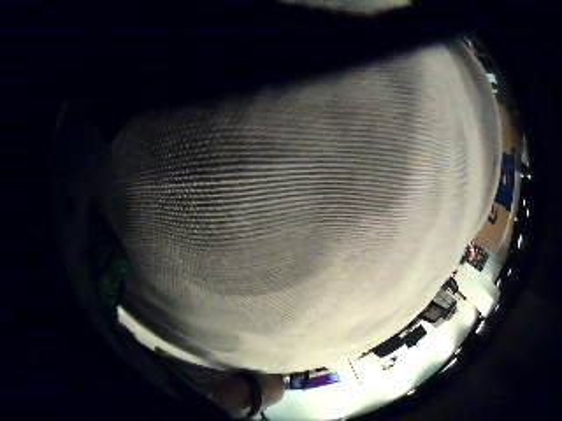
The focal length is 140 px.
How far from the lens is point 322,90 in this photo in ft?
0.31

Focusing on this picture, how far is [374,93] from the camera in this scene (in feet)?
0.32
